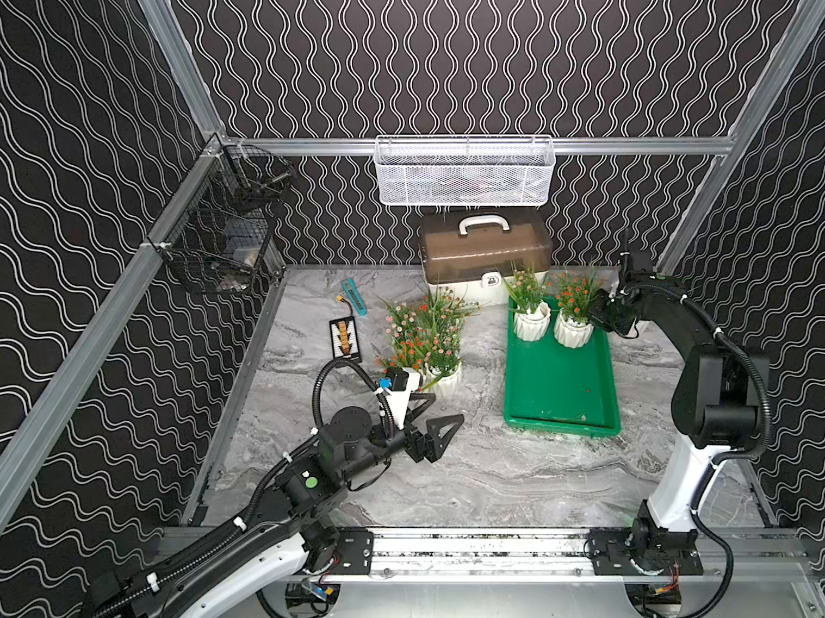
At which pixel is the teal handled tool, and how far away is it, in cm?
(360, 304), 112.9 cm
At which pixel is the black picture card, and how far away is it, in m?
(347, 350), 1.022 m
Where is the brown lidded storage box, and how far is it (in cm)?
(472, 251), 96.8 cm
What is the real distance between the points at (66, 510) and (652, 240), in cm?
138.6
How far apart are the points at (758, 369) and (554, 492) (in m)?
0.464
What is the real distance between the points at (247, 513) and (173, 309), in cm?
48.2
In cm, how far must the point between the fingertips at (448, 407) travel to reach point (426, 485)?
22.8
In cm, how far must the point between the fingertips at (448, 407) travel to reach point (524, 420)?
22.8
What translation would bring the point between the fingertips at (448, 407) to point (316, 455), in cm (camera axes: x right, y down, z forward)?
-20.0, 4.7, -10.2
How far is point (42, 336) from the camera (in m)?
0.537
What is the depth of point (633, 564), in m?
0.740
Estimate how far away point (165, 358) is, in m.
0.783
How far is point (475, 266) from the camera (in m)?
1.069
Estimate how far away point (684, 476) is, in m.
0.590
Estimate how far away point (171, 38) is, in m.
0.762
